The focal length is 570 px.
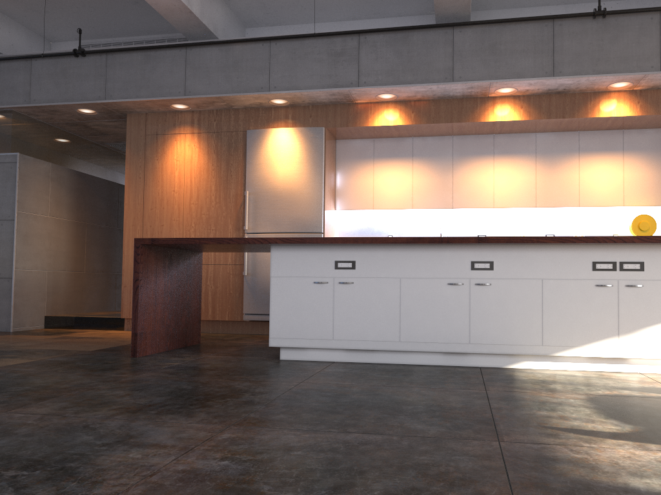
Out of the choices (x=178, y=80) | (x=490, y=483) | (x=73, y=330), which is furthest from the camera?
(x=73, y=330)

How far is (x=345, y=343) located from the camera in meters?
4.39

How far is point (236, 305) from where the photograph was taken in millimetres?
6788

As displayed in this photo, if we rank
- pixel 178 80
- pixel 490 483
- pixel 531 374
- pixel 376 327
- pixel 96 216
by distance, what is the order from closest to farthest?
pixel 490 483 < pixel 531 374 < pixel 376 327 < pixel 178 80 < pixel 96 216

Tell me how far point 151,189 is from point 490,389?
5240 millimetres

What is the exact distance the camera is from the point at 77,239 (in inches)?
312

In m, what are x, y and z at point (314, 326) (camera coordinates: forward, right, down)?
(4.44, -0.31, 0.52)

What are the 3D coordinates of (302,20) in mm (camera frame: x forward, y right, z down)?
(7298, -672, -3057)

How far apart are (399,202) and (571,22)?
2.67m

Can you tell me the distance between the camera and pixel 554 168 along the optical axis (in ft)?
22.1

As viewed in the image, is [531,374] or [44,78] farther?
[44,78]

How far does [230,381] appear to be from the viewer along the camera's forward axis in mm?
3488

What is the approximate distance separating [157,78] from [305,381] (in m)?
4.59

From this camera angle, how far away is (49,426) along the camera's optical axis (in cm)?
237

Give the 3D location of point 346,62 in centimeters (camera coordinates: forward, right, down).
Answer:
(617, -9, -213)

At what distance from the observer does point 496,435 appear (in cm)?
231

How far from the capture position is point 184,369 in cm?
396

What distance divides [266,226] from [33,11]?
4053mm

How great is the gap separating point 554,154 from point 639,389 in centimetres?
398

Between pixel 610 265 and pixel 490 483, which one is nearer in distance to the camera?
pixel 490 483

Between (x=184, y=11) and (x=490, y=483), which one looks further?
(x=184, y=11)

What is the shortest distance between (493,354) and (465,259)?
74 centimetres

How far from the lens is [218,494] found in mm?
1628
